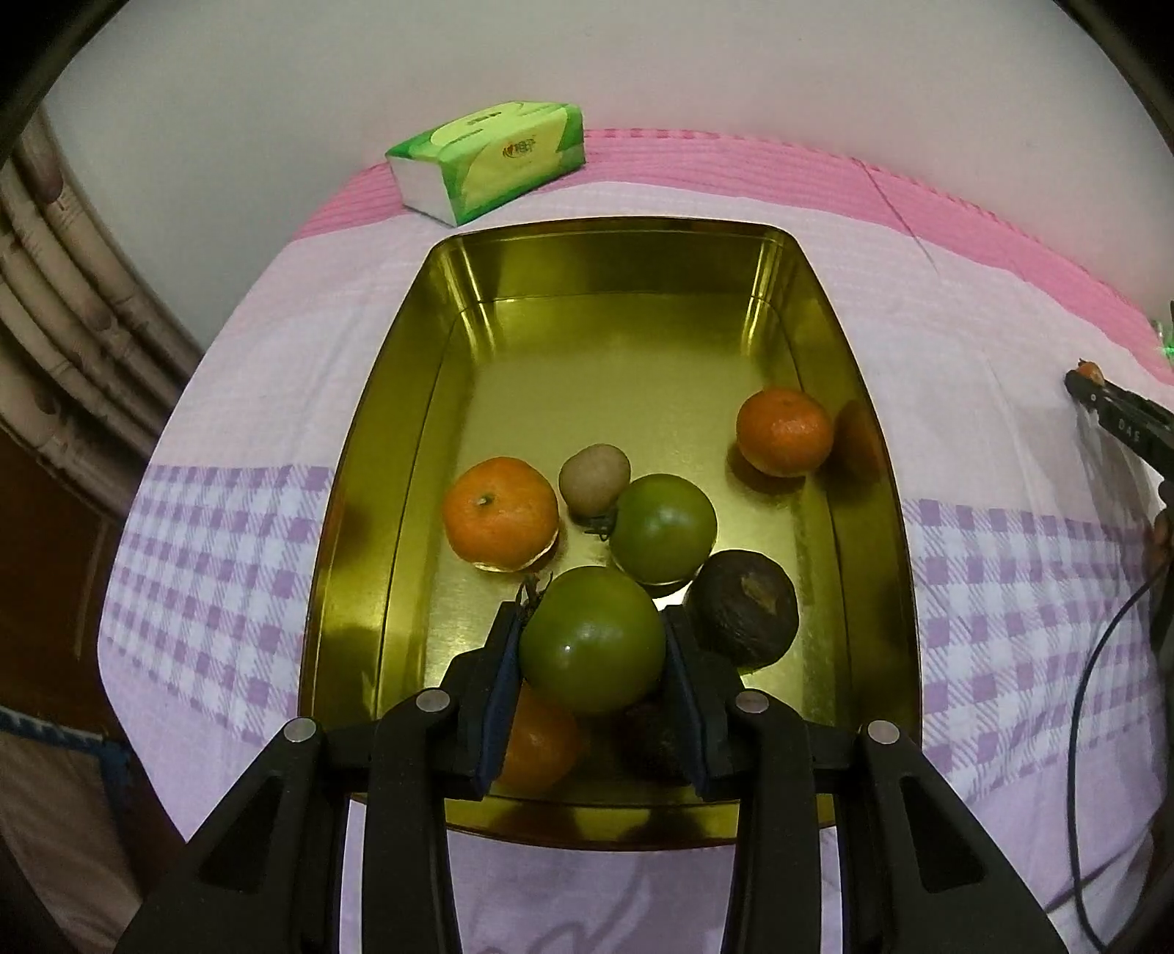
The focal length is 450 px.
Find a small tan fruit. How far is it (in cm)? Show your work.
Pixel: (593, 479)
Edges: (559, 491), (630, 473)
Span in pixels = √((630 − 559)² + (491 − 473)²) = 73 px
Actual span ≈ 2.5 cm
Distance from the camera = focal length × actual span / span in pixels = 450 × 2.5 / 73 = 15.4 cm
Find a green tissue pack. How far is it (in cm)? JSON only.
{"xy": [489, 158], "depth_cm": 24.3}
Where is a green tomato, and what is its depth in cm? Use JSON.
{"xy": [591, 650], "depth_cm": 9.4}
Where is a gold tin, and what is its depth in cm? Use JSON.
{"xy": [382, 514], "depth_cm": 15.6}
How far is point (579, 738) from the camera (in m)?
0.120
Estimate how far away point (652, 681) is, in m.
0.101
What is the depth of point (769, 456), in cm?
14.9
